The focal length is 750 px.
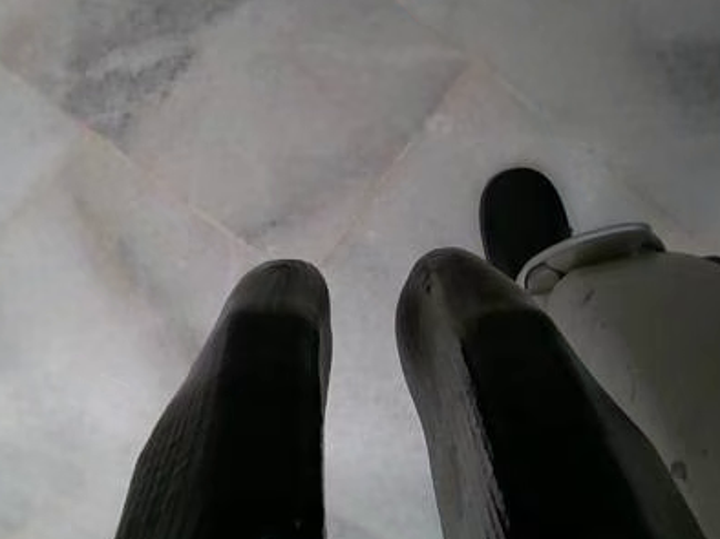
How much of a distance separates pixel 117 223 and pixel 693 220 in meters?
0.512

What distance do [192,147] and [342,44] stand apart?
16.5 cm

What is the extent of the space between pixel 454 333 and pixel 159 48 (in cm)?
65.4

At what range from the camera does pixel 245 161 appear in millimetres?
670

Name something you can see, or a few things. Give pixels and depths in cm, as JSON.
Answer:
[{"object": "pale tiled floor", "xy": [88, 121], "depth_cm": 68.3}]

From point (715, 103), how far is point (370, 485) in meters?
0.444

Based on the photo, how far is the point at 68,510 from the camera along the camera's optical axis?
29.38 inches

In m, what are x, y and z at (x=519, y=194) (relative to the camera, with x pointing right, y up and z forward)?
(0.134, 0.064, 0.634)

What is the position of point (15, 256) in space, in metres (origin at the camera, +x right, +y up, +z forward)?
(-0.341, 0.012, 0.714)

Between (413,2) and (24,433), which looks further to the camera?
(24,433)

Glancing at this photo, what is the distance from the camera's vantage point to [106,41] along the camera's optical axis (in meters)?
0.669

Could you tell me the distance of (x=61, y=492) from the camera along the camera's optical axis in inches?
29.30

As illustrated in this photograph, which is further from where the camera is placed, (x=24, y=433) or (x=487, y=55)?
(x=24, y=433)

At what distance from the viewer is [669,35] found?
616 millimetres

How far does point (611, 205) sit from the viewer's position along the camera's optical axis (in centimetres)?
64.0

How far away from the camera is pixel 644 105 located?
2.053ft

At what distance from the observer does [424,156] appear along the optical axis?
2.134 ft
